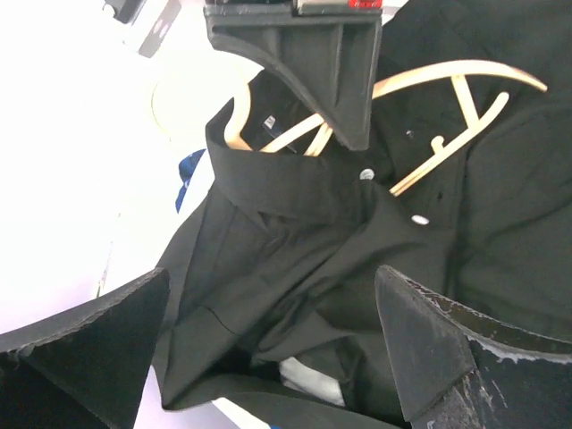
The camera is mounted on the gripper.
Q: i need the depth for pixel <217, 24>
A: 0.19 m
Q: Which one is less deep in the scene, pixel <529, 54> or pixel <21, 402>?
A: pixel <21, 402>
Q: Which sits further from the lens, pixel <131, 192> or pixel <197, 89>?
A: pixel <131, 192>
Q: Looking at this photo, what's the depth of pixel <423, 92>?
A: 0.30 m
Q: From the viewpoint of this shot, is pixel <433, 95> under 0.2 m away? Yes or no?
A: no
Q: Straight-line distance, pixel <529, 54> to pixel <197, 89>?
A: 0.40 m
